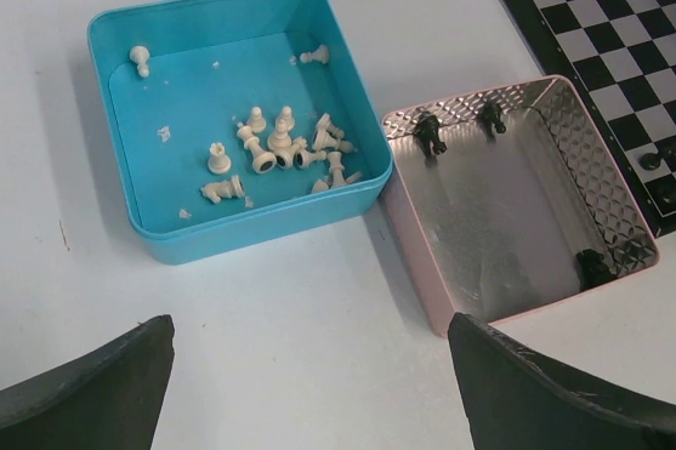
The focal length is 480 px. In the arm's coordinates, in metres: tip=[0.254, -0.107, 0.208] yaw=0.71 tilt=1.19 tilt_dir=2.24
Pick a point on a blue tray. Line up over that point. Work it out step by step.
Blue tray: at (222, 49)
Spot straight below the gripper: (286, 368)
Error right in the picture ~ -0.059 m
Error up in the picture ~ 0.268 m
Picture right, in the arm's axes = (cos(yaw), sin(yaw)) = (cos(0.71), sin(0.71)) = (0.758, 0.652)
Picture up, in the arm's axes = (-sin(yaw), cos(yaw)) = (-0.652, 0.758)
Move = error right * picture right + error up * picture up = -0.059 * (0.758, 0.652) + 0.268 * (-0.652, 0.758) = (-0.219, 0.165) m
Goal = tip + move = (0.254, -0.107) + (-0.219, 0.165) = (0.035, 0.058) m
Distance to move = sqrt((-0.219)**2 + 0.165**2) = 0.274 m
Already lined up (within 0.02 m)? 0.274 >= 0.02, so no
